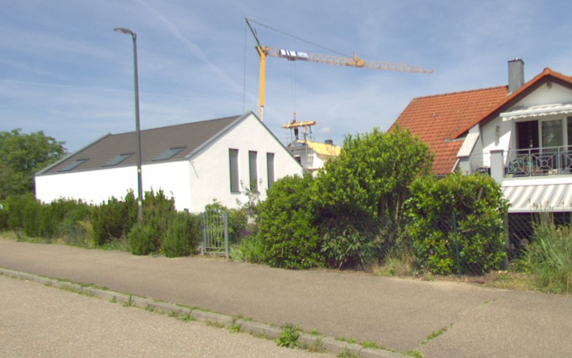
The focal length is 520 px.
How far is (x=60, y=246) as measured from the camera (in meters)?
19.6

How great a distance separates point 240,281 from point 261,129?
21445 millimetres

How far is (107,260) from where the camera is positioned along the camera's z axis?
562 inches

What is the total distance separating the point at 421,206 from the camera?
8695 millimetres

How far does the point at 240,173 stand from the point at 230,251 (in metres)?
16.6

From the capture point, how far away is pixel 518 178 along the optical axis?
50.5ft

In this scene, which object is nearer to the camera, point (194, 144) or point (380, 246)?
point (380, 246)

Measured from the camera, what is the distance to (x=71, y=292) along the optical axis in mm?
9941

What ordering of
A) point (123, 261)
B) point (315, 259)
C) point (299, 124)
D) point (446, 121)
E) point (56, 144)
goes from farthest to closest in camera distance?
point (56, 144), point (299, 124), point (446, 121), point (123, 261), point (315, 259)

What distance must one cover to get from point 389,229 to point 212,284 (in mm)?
3636

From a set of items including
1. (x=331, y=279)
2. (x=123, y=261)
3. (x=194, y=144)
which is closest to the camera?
(x=331, y=279)

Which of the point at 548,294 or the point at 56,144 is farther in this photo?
the point at 56,144

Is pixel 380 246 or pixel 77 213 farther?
pixel 77 213

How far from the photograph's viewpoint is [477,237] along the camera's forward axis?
8.13 m

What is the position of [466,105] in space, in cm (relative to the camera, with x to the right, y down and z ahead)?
(742, -291, 2063)

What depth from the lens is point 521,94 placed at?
16856 mm

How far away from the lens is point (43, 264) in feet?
46.7

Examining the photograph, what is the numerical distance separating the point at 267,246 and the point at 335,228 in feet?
5.25

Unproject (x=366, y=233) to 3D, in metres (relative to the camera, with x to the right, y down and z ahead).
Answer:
(1.53, 0.99, 9.63)

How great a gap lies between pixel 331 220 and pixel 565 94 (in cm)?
1081

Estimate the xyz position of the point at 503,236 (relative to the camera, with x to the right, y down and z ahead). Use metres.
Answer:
(4.08, 1.03, 9.27)

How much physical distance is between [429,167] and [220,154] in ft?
60.2

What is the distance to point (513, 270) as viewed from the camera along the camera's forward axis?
28.6 ft
